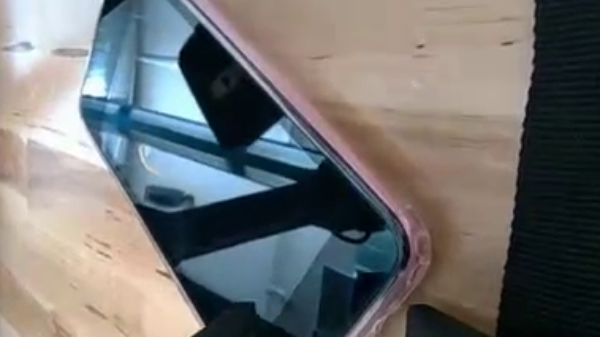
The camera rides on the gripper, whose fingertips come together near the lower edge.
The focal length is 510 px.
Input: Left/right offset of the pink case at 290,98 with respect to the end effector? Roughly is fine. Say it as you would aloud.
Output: Left: one centimetre
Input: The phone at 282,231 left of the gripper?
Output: Yes
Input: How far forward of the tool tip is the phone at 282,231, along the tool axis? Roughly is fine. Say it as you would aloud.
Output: Three centimetres
